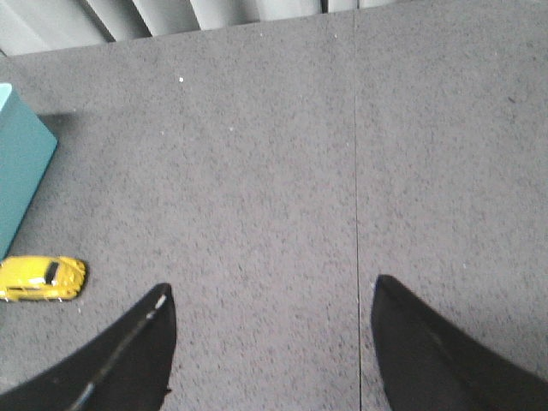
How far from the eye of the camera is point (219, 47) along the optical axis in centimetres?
61.4

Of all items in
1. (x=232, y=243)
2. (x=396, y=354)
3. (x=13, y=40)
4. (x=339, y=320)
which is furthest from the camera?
(x=13, y=40)

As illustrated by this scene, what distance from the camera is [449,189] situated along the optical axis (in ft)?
1.397

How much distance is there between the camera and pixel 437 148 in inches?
17.79

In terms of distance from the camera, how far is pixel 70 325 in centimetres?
44.5

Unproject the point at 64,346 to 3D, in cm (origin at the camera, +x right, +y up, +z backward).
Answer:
(-21.2, -15.4, -43.5)

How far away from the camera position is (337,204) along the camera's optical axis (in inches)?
17.56

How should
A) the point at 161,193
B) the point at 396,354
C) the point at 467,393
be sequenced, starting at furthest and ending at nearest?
the point at 161,193
the point at 396,354
the point at 467,393

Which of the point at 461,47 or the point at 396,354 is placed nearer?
the point at 396,354

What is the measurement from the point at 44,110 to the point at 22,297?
0.994 feet

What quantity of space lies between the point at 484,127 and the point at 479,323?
20.9 cm

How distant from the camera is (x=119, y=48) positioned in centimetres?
66.7

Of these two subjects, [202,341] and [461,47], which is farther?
[461,47]

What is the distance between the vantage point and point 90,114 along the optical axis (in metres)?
0.603

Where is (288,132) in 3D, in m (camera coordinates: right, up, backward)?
(0.020, 0.076, -0.509)

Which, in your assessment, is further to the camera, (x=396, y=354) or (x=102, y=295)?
(x=102, y=295)

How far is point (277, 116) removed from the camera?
525 mm

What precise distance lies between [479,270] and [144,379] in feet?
1.193

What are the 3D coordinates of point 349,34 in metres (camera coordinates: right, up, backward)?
(0.105, 0.215, -0.568)

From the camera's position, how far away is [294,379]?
370 millimetres

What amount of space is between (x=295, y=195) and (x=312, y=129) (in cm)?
9.1

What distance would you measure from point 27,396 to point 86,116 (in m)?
0.602

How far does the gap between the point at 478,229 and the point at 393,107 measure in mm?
172
